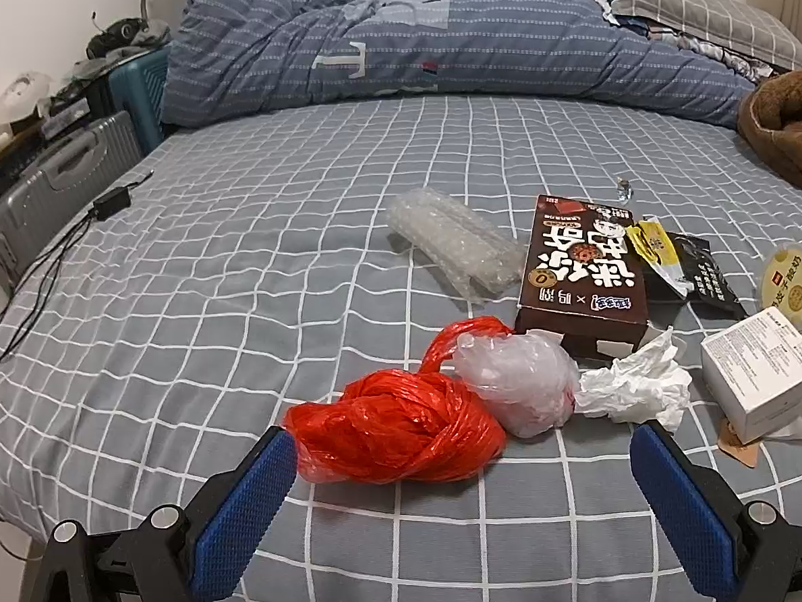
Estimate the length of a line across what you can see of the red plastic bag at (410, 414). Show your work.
Physical size ≈ 6.5 cm
Edges: (387, 370), (445, 481)
Size in the image = √((445 − 387)² + (481 − 370)²) = 125 px
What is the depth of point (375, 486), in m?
0.22
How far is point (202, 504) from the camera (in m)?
0.07
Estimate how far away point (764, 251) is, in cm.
39.7
